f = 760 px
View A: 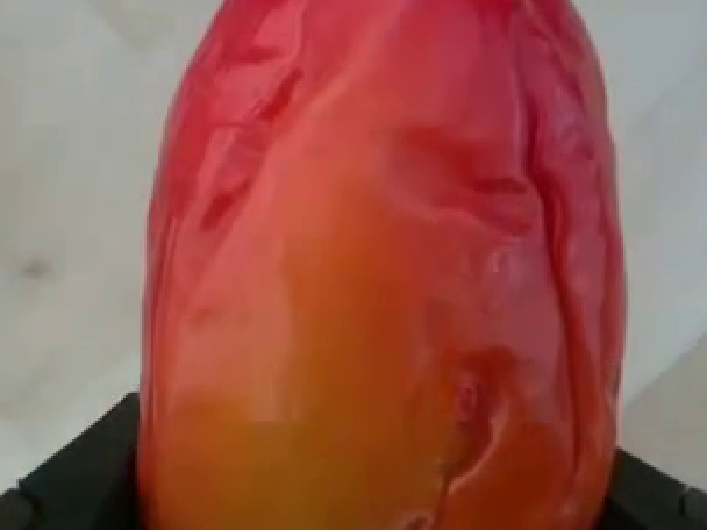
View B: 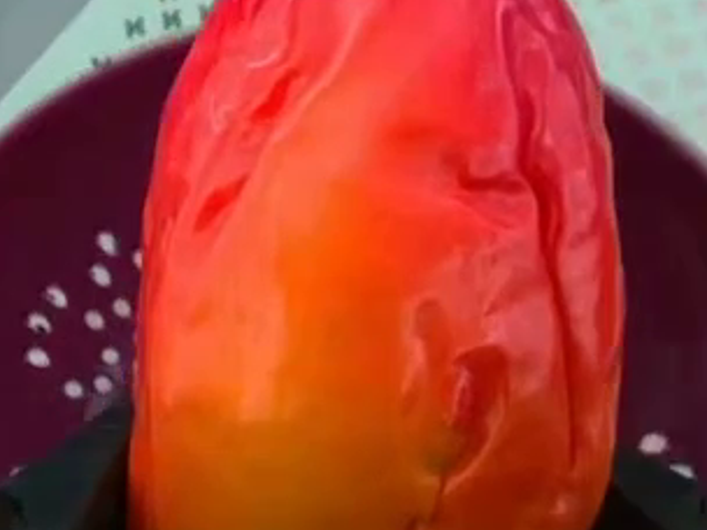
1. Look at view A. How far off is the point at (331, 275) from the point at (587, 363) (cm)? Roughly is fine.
3 centimetres
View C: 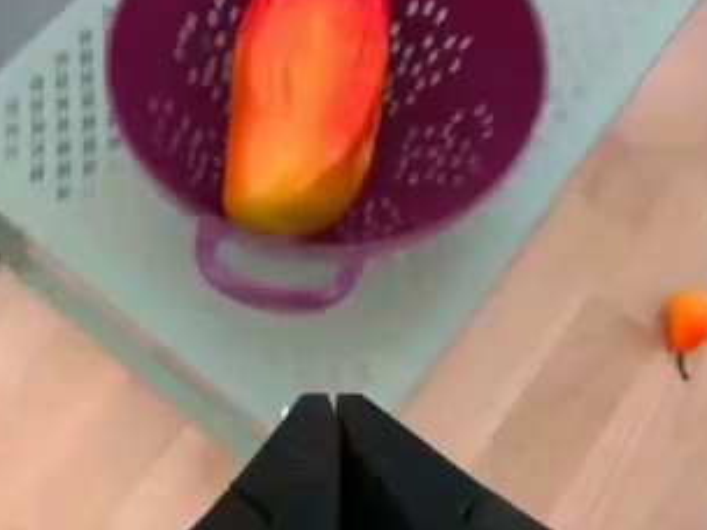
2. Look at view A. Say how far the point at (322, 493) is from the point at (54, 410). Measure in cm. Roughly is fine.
14 centimetres
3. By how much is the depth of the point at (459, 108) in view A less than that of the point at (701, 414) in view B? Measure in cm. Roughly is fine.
7 centimetres
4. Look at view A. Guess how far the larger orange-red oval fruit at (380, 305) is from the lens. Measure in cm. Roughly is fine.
6 centimetres
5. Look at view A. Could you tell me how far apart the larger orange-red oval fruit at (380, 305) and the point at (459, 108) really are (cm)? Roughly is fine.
2 centimetres
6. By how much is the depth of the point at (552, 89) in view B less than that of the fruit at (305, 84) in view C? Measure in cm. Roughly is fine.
18 centimetres
